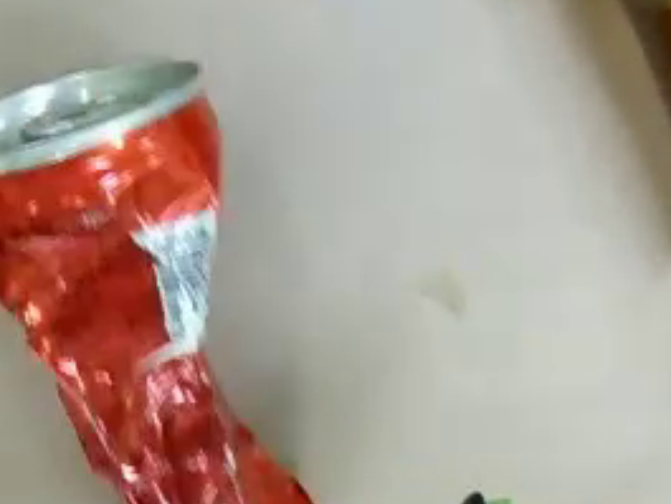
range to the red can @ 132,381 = 5.7 in
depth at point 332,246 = 7.7 in
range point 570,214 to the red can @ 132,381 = 4.5 in
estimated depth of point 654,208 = 8.5 in
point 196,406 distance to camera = 5.9 in
